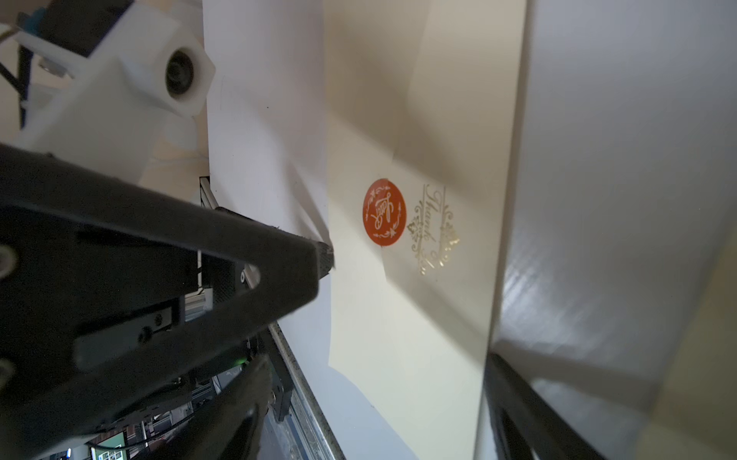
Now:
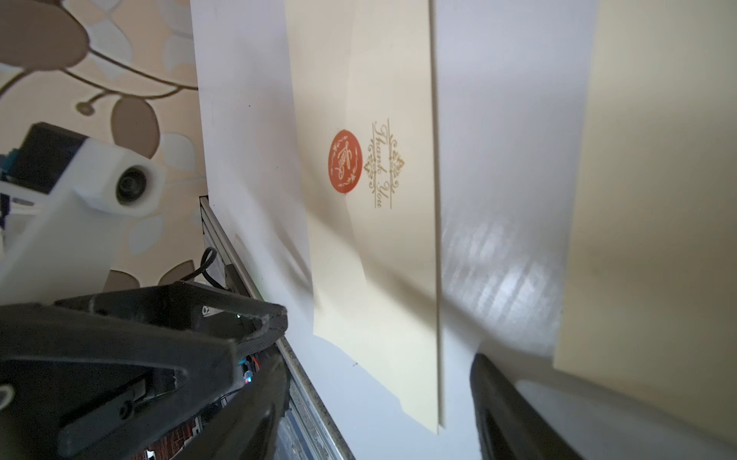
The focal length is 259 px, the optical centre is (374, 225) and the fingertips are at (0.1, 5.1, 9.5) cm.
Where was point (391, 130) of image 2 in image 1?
[446, 200]
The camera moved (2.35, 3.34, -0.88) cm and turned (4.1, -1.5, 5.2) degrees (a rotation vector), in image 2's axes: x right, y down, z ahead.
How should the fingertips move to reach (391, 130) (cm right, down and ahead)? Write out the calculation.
Match in image 1: (446, 200)
Lens distortion: small
With the camera's turn undone = (446, 200) rotated by (-4.1, 1.5, -5.2) degrees = (451, 212)
Disparity in y = 212 - 130 = 82 px
Pixels from centre = 212 - 225 = -13 px
Depth = (focal length × move down - pixels from centre × move ahead) / disparity = (259 × 3.34 - (-13) × (-0.88)) / 82 = (865.06 - 11.44) / 82 = 853.62 / 82 = 10.4 cm
Right of the camera ≈ 0.7 cm
Down from the camera ≈ -3.6 cm
Offset = (right, down, depth) - fingertips = (0.7, -3.6, 10.4) - (0.1, 5.1, 9.5) = (0.6, -8.7, 0.9) cm
Between the fingers? no
